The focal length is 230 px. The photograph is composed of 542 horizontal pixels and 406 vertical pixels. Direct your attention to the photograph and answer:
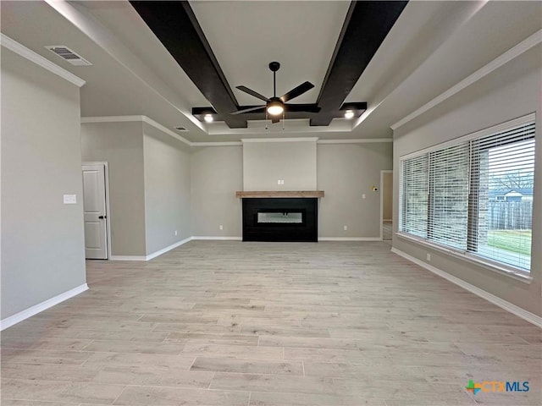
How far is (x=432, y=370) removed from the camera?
1758 millimetres

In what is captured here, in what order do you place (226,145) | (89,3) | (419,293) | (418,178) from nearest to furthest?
(89,3)
(419,293)
(418,178)
(226,145)

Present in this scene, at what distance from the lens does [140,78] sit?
3.12 meters

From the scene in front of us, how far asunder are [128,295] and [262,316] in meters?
1.89

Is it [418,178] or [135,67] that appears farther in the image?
[418,178]

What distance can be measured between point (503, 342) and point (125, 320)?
3622mm

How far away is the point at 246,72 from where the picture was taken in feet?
11.6

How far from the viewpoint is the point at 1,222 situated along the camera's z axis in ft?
7.61

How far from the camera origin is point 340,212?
6.77 metres

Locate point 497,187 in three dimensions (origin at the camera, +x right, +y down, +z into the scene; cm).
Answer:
(279, -19, 288)

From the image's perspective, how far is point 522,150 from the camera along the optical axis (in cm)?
255

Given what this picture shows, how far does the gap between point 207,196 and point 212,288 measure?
164 inches

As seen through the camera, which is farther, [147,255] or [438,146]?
[147,255]

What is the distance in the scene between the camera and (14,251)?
7.99 ft

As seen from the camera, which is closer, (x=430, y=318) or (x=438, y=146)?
(x=430, y=318)

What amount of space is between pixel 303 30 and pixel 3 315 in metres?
4.32

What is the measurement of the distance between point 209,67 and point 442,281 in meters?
4.52

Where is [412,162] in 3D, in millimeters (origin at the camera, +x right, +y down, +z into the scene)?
(2913, -826, 4789)

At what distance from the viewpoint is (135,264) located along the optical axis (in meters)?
4.54

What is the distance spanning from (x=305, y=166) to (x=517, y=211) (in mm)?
4511

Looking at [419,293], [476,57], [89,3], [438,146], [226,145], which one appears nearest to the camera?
[89,3]

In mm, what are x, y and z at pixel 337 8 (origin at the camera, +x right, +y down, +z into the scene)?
(660, -1931, 2316)

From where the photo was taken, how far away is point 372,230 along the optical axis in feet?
22.0
